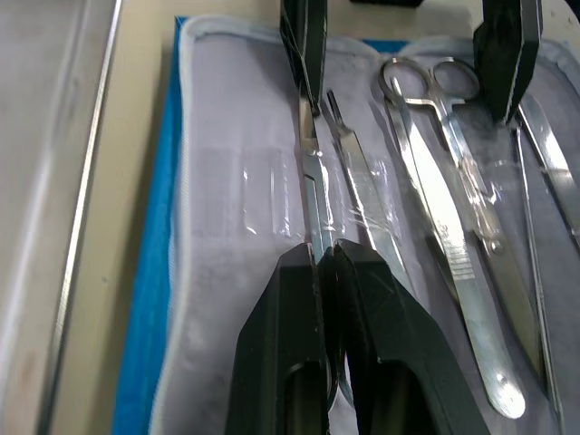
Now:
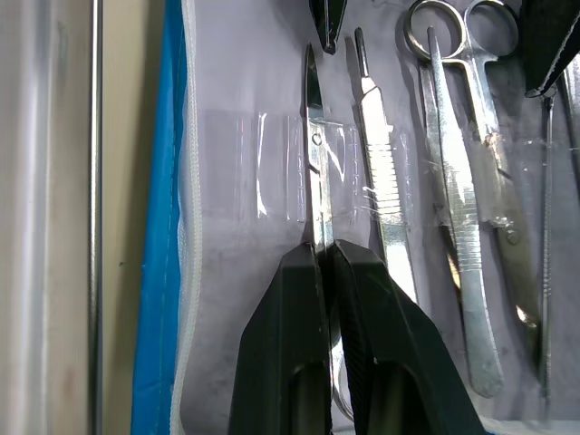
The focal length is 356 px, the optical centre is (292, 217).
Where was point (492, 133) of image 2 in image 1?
[464, 157]
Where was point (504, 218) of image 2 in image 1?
[488, 228]
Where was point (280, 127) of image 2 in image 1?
[266, 161]
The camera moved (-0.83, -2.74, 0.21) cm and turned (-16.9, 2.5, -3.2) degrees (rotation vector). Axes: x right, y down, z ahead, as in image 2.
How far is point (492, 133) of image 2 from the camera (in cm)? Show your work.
Same point in image 1: (464, 157)
Lens distortion: small
Corrected for the turn = (464, 157) rotated by (16.9, -2.5, 3.2) degrees = (467, 53)
Shift in y = 53 - 133 = -80 px
Pixels from centre = 53 - 217 = -164 px
Depth = (focal length × move down - pixels from centre × move ahead) / shift = (356 × (-2.74) - (-164) × 0.21) / (-80) = (-975.44 - (-34.44)) / (-80) = -941 / (-80) = 11.8 cm
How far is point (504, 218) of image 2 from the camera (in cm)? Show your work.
Same point in image 1: (488, 228)
Lens distortion: small
Corrected for the turn = (488, 228) rotated by (16.9, -2.5, 3.2) degrees = (476, 133)
Shift in y = 133 - 218 = -85 px
Pixels from centre = 133 - 217 = -84 px
Depth = (focal length × move down - pixels from centre × move ahead) / shift = (356 × (-2.74) - (-84) × 0.21) / (-85) = (-975.44 - (-17.64)) / (-85) = -957.8 / (-85) = 11.3 cm
